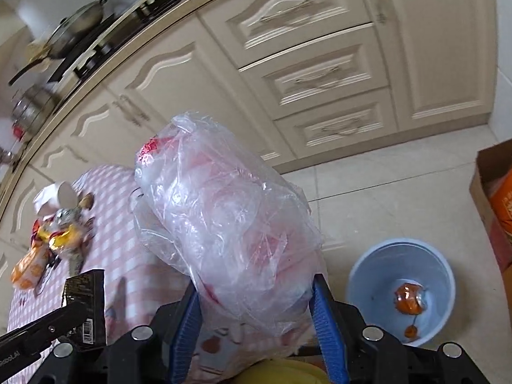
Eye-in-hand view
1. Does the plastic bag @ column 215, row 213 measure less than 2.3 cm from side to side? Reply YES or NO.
NO
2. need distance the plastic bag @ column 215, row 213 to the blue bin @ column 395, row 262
approx. 65.6 cm
